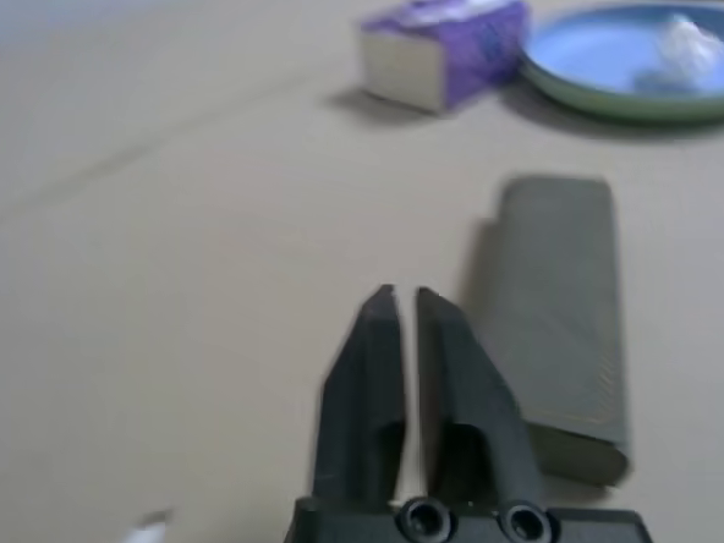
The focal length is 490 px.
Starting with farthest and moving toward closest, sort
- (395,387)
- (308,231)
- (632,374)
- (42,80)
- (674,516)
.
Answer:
(42,80) → (308,231) → (632,374) → (674,516) → (395,387)

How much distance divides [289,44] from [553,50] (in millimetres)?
306

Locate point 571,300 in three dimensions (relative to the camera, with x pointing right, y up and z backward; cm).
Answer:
(8.2, -1.1, -18.9)

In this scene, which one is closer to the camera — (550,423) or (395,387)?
(395,387)

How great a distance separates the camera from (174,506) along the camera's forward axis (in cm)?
17.1

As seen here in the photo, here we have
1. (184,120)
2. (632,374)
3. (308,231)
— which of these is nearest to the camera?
(632,374)

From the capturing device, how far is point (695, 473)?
0.159m

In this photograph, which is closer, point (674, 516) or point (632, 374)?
point (674, 516)

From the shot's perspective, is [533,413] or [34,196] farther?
[34,196]

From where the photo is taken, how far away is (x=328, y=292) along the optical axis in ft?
0.798

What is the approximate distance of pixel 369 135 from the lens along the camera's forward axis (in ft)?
1.228

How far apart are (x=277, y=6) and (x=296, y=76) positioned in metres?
0.298

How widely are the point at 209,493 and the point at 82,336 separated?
0.117 metres

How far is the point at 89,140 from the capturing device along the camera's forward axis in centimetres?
41.5

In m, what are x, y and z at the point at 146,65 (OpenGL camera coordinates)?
(-0.255, 0.244, -0.572)

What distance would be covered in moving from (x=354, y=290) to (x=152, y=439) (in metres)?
0.111

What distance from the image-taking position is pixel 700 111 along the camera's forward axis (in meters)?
0.327

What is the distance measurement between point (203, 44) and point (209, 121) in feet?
0.811

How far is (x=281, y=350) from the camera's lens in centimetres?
21.9

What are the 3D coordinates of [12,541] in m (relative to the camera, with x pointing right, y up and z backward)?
(-0.123, -0.095, -0.168)

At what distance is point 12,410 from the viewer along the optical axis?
8.28 inches

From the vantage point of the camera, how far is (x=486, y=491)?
7.7 centimetres

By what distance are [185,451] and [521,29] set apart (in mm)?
401
